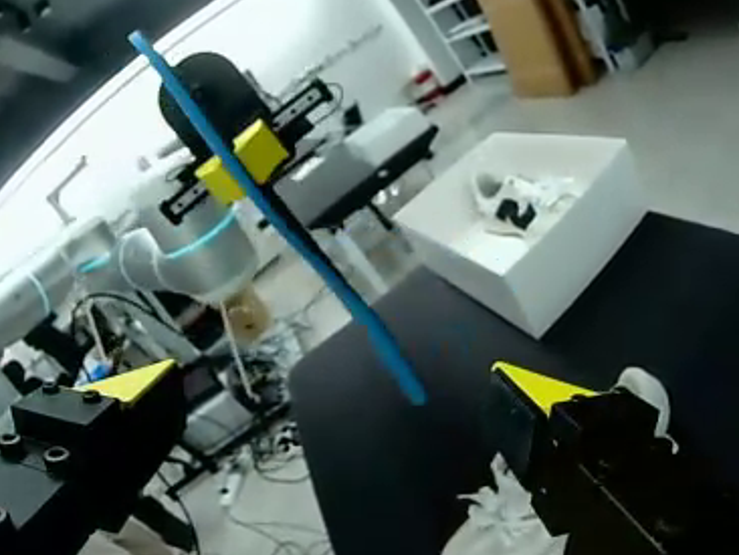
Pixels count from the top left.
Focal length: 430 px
The picture puts the spot at pixel (x=364, y=525) at a depth of 0.51 meters.
When the spot at pixel (x=49, y=109) and the spot at pixel (x=168, y=477) are compared by distance to the camera, the closer is the spot at pixel (x=168, y=477).
For the spot at pixel (x=554, y=463) versus the spot at pixel (x=315, y=176), the deeper object is the spot at pixel (x=315, y=176).
The Euclidean distance from the spot at pixel (x=315, y=176) to the spot at pixel (x=554, y=463) measures 2.21 meters.
As far as I can tell, the spot at pixel (x=606, y=128) is 2.27 meters from the camera.
Along the camera's viewing axis, the spot at pixel (x=225, y=549) is 1.52 meters out.
